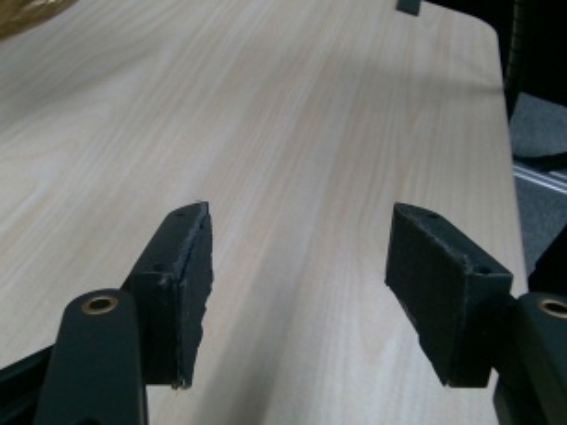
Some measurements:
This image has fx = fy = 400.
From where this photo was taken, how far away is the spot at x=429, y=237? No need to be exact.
The spot at x=429, y=237 sits about 9cm away.

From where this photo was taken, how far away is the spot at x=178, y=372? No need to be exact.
The spot at x=178, y=372 sits about 7cm away.

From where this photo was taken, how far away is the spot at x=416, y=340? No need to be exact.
The spot at x=416, y=340 sits about 17cm away.

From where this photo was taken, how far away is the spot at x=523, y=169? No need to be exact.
The spot at x=523, y=169 sits about 123cm away.

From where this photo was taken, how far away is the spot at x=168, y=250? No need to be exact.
The spot at x=168, y=250 sits about 8cm away.

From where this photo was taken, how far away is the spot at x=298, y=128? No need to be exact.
The spot at x=298, y=128 sits about 23cm away.

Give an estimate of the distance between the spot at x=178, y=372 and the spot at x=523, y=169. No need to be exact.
Around 138cm.

